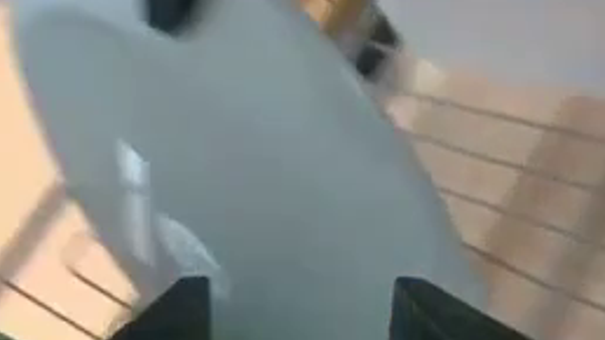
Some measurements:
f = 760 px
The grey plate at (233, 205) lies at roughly 238 mm from the camera.
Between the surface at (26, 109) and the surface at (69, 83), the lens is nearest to the surface at (69, 83).
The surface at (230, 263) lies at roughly 259 mm from the camera.
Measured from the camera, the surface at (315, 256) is 228 mm away.
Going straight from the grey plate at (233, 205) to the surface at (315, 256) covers 31 mm.
